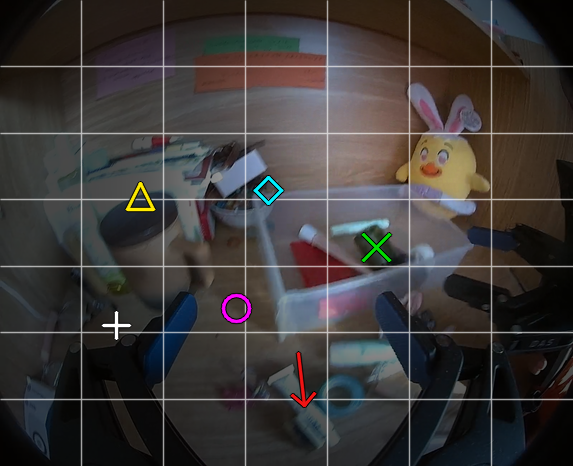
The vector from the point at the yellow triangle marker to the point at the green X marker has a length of 28 cm.
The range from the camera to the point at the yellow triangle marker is 20 cm.
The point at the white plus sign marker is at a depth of 19 cm.
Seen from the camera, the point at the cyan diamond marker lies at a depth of 33 cm.
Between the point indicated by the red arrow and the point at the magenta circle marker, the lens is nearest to the point indicated by the red arrow.
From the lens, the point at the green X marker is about 26 cm away.
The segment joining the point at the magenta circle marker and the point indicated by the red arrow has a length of 13 cm.
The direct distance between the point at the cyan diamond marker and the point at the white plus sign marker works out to 29 cm.
